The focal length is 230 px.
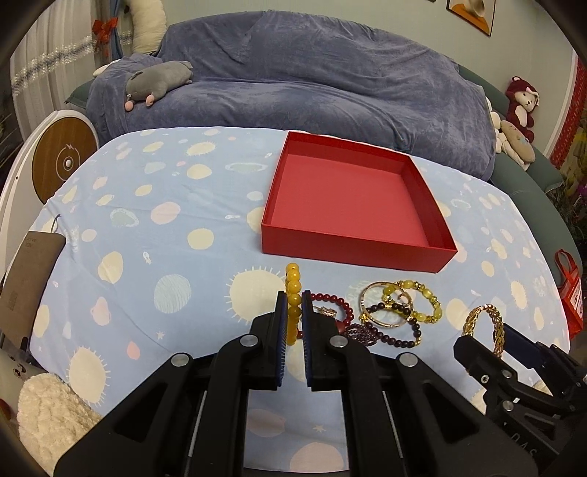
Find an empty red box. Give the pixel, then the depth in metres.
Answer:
(352,195), 0.353 metres

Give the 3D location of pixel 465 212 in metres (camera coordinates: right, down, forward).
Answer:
(0.364, -0.056, 0.376)

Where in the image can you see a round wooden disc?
[62, 161]

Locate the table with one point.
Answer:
(147,220)

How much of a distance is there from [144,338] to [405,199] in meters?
0.43

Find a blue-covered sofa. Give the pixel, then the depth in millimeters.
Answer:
(294, 81), 1014 millimeters

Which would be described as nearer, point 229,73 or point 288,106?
point 288,106

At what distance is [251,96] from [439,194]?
83.3 cm

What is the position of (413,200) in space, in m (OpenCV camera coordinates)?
(0.214, -0.068, 0.359)

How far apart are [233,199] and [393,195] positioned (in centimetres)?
27.0

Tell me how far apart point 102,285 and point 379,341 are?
0.33 meters

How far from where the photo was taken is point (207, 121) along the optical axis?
2.670ft

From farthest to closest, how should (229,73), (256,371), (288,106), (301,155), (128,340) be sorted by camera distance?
(229,73)
(288,106)
(301,155)
(128,340)
(256,371)

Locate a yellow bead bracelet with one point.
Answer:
(294, 294)

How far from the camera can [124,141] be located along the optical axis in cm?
44.2

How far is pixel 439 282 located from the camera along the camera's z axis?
0.847 feet

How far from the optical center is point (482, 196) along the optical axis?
442mm

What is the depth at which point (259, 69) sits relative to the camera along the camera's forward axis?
101.1 cm

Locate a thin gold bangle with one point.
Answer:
[385, 308]

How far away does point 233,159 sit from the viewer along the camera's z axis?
0.39 meters

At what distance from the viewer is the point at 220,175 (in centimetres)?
35.5

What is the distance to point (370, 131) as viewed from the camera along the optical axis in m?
0.84

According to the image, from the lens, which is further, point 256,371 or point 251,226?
point 251,226
